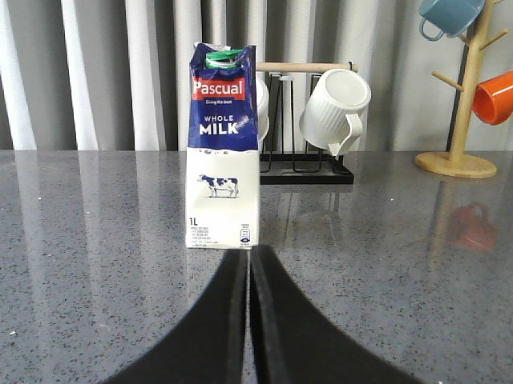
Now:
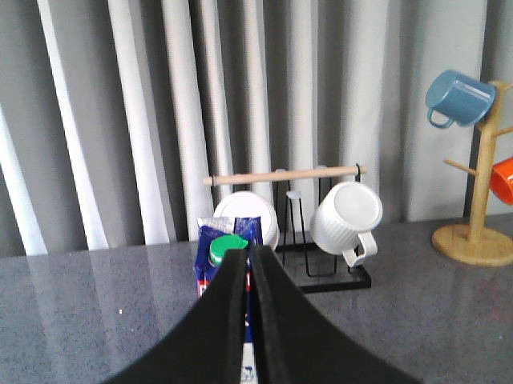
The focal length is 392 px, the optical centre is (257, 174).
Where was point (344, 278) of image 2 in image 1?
[328, 173]
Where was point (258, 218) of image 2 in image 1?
[252, 47]
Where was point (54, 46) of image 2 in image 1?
out of view
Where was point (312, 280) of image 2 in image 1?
[297, 173]
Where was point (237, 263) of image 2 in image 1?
on the gripper
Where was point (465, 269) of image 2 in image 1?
[444, 178]
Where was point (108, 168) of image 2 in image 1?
[103, 65]
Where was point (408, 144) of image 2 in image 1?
[398, 72]
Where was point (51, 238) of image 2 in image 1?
[41, 133]
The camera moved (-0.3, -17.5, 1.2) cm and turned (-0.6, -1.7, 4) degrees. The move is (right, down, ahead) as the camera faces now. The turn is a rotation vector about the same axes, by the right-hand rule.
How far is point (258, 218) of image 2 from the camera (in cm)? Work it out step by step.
Match in image 1: (252, 47)
Lens distortion: small
With the camera's turn undone = (252, 47) rotated by (0.6, 1.7, -4) degrees = (255, 43)
Disparity in y = 43 - 218 = -175 px
Pixels from centre = 43 - 174 = -131 px
Depth = (focal length * move down - pixels from centre * move ahead) / disparity = (392 * (-17.5) - (-131) * 1.2) / (-175) = (-6860 - (-157.2)) / (-175) = -6702.8 / (-175) = 38.3 cm
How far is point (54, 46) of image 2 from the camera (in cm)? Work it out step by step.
Match in image 1: out of view, so can't triangulate
Depth ≈ 61.8 cm
